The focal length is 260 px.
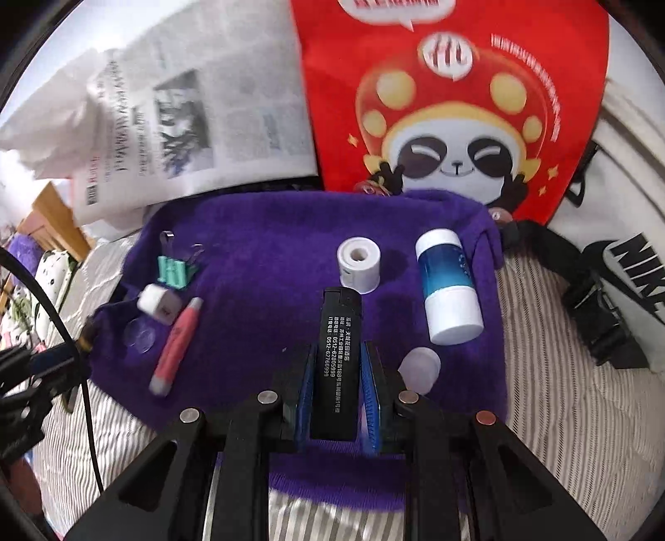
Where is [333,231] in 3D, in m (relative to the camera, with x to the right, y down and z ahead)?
(-0.004, -0.045, 0.214)

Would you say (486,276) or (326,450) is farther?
(486,276)

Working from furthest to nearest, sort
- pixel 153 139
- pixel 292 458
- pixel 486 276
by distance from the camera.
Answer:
pixel 153 139 > pixel 486 276 > pixel 292 458

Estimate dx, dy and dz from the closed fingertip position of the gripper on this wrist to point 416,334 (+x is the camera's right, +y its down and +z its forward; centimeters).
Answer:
(5.2, -0.3, 3.7)

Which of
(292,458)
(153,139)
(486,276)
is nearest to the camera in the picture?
(292,458)

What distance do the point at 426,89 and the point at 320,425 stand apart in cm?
20.2

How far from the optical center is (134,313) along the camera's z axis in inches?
7.56

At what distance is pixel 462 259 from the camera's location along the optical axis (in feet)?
0.515

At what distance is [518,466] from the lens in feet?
0.143

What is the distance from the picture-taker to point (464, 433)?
2.47 inches

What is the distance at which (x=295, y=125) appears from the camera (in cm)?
17.6

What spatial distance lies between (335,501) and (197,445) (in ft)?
0.271

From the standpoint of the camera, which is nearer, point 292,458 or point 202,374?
point 292,458

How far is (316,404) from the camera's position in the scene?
0.101 meters

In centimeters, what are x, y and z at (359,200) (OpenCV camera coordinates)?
(1.7, -6.7, 19.9)

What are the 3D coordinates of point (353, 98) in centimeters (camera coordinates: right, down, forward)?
(1.1, -13.1, 14.7)

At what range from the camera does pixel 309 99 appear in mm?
155

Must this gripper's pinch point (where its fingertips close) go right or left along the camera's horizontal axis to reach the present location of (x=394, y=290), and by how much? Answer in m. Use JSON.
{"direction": "right", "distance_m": 0.041}

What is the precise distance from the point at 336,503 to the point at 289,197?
22.2cm

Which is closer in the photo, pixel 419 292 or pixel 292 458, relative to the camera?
pixel 292 458

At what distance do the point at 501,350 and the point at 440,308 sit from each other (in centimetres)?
4.6

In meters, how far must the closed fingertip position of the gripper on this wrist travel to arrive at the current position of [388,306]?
0.065

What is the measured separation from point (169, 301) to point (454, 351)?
0.226 m

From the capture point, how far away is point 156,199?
0.200 meters

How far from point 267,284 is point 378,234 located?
99mm

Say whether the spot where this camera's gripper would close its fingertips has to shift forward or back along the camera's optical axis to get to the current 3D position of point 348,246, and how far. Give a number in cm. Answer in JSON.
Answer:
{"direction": "forward", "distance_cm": 4.6}

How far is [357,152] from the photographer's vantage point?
18.3cm
